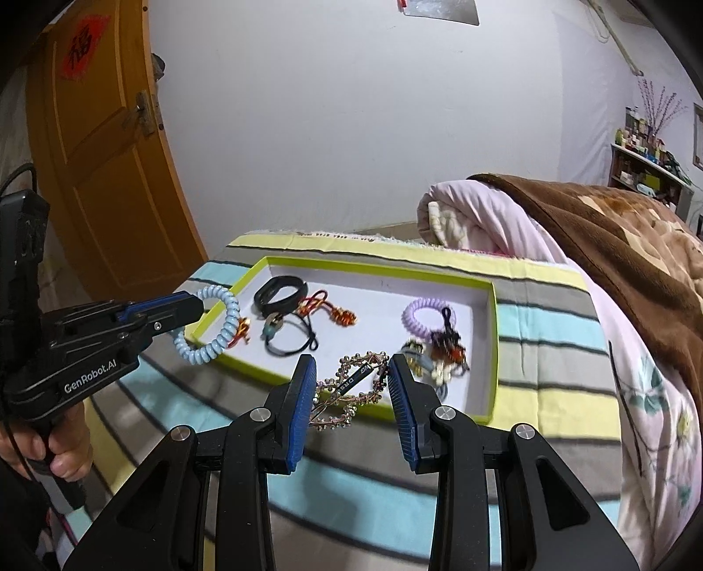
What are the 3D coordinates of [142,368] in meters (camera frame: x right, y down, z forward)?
(-0.250, 0.089, 0.247)

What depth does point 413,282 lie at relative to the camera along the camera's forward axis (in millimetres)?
283

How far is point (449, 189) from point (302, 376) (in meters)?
0.605

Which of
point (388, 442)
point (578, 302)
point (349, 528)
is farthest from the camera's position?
point (578, 302)

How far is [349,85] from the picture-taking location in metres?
0.897

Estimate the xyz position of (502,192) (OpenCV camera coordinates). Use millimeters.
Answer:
(333, -223, 490)

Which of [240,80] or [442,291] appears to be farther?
[240,80]

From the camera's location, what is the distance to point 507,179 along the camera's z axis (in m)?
0.514

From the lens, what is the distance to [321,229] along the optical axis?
1.327m

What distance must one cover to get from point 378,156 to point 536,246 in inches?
36.97

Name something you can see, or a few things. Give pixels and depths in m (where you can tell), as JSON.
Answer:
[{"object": "purple coil tie", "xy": [429, 314]}, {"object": "orange door", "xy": [101, 154]}, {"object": "light blue coil bracelet", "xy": [215, 334]}, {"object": "shallow green-rimmed white tray", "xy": [492, 352], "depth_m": 0.193}, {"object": "gold beaded hair clip", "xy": [352, 391]}]

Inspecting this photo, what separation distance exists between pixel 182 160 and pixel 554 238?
144.3cm

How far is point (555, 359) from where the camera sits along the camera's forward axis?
0.194 metres

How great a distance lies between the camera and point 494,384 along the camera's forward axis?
6.54 inches

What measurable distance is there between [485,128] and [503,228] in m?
0.996

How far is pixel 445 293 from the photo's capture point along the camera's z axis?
273mm

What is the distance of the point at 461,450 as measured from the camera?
59mm

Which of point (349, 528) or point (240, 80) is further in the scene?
point (240, 80)
